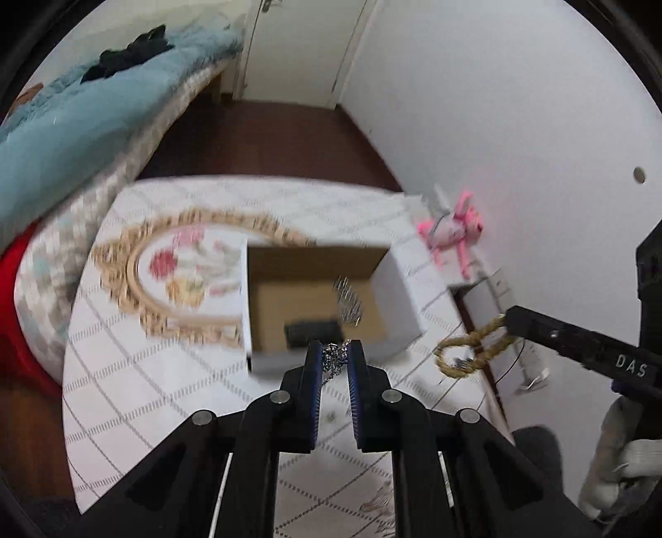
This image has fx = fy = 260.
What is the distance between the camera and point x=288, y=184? 428mm from the camera.
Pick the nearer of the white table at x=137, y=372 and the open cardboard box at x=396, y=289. Going with the white table.
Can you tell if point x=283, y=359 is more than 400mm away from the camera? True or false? false
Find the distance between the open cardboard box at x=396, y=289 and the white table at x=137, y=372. Looks like 312mm.
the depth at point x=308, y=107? Around 1855mm.
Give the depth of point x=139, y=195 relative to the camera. Somewhere near 321mm.
